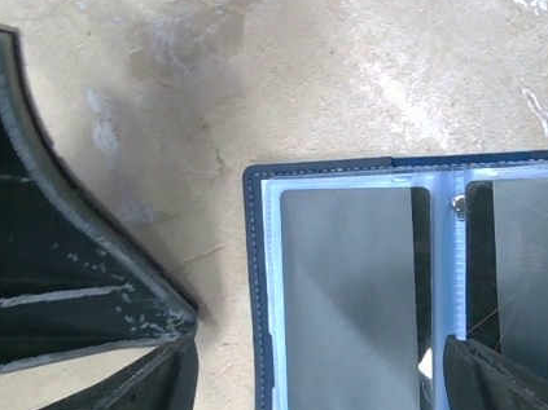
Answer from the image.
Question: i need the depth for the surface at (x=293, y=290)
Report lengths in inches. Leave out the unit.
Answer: 8.3

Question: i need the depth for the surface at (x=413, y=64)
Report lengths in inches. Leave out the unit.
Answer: 7.5

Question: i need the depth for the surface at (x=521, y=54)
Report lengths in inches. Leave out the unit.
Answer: 6.8

